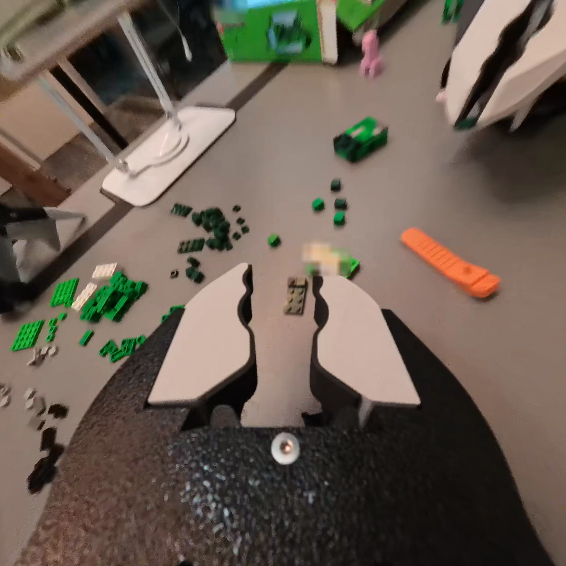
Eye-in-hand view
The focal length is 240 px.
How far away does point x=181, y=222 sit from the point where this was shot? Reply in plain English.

Point x=181, y=222 sits 0.302 m from the camera.

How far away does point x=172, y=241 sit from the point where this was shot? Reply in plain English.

Point x=172, y=241 sits 0.289 m from the camera.

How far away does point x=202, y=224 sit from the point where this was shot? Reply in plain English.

Point x=202, y=224 sits 0.272 m from the camera.

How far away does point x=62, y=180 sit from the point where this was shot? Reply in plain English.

Point x=62, y=180 sits 2.275 m from the camera.

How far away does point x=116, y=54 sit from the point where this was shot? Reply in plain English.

Point x=116, y=54 sits 2.805 m from the camera.

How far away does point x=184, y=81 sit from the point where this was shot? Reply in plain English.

Point x=184, y=81 sits 2.512 m from the camera.

